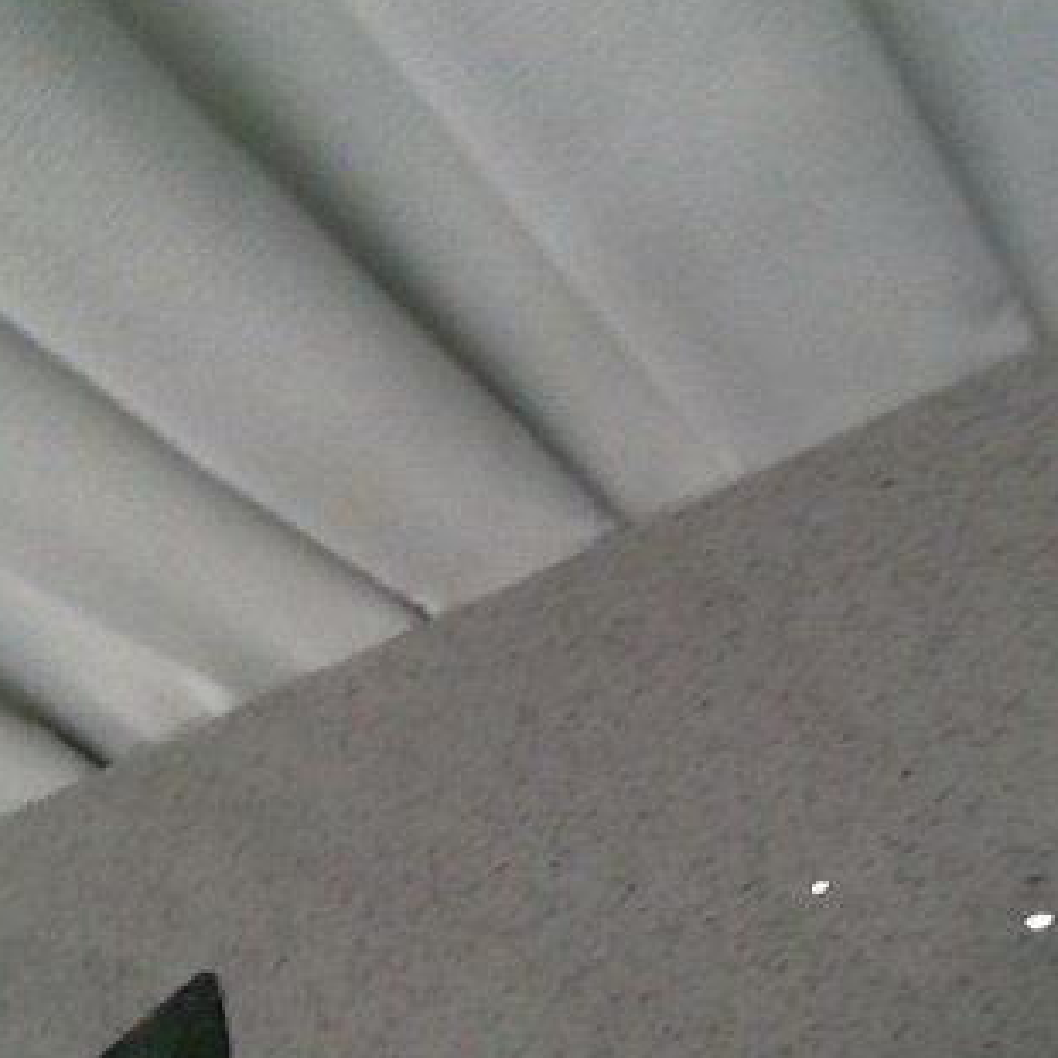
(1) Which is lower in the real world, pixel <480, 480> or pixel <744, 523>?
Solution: Pixel <744, 523>.
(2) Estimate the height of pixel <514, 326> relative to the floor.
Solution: 2.9 inches.
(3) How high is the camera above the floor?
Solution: 11.6 inches.
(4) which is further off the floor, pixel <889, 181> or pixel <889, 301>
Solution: Pixel <889, 181>.
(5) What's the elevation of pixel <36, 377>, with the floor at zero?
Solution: 5.9 inches.
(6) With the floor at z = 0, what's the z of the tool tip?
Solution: 8.3 inches.
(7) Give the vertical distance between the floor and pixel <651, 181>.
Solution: 4.2 inches.
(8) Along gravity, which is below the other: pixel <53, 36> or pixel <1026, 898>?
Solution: Pixel <1026, 898>.
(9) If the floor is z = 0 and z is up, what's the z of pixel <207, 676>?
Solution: 0.7 inches.
